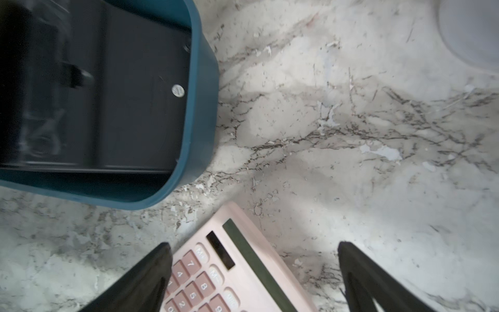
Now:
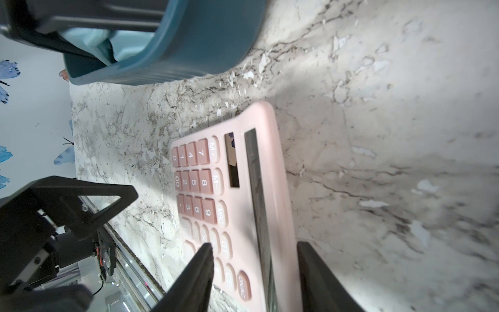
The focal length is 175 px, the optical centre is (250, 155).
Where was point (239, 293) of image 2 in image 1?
out of view
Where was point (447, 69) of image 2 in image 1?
[299, 207]
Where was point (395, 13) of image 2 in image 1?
[279, 176]
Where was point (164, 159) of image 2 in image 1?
[104, 245]
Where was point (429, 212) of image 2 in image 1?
[300, 275]
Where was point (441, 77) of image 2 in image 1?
[298, 210]
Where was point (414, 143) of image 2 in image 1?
[291, 240]
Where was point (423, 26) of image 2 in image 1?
[290, 186]
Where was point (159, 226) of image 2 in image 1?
out of view
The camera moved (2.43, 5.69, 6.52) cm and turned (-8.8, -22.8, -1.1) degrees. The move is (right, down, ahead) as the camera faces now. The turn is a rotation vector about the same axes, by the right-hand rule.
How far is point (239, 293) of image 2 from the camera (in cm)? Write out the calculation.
In image 1: out of view, so can't triangulate
Depth ≈ 11.4 cm
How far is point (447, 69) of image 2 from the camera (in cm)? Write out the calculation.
In image 1: (299, 207)
Lens distortion: small, but non-square pixels can throw off triangulation
Depth ≈ 7.2 cm
